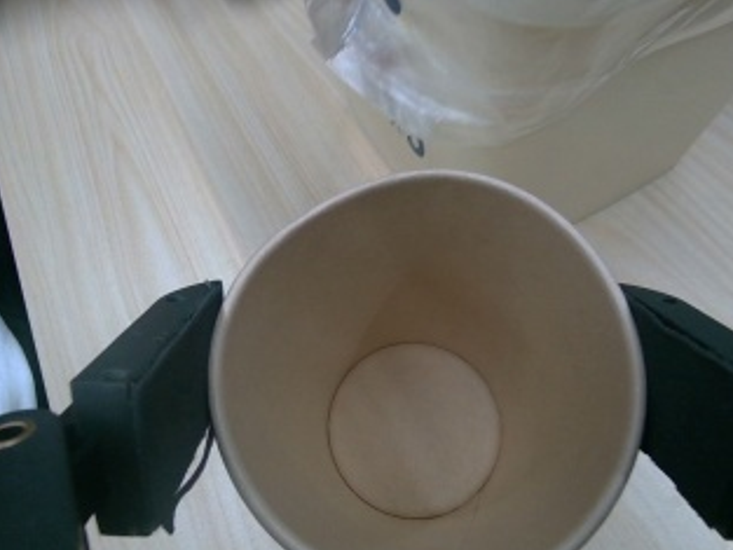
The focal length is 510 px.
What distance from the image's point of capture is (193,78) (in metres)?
0.311

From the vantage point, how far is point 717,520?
67 millimetres

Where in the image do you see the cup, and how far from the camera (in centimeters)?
(422, 382), 15.2 centimeters

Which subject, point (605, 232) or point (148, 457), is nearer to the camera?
point (148, 457)

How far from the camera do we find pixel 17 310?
0.931ft

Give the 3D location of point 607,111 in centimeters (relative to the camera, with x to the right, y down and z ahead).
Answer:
(8.0, -5.4, 16.8)

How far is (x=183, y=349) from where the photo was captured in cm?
7.6

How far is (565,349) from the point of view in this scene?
96 mm

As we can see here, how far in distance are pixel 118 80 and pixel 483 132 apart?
258 mm

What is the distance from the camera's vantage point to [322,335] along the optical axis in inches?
4.75

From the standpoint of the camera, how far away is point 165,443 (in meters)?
0.070

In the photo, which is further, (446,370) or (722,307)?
(722,307)

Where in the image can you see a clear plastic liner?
(481, 66)

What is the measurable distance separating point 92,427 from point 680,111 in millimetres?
223

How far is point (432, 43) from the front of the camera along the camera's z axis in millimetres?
149

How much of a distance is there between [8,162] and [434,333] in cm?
27.5

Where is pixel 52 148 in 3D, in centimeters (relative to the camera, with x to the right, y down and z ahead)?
(-18.1, -7.3, 29.1)

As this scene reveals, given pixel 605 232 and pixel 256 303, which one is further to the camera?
pixel 605 232

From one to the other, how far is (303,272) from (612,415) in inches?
2.32
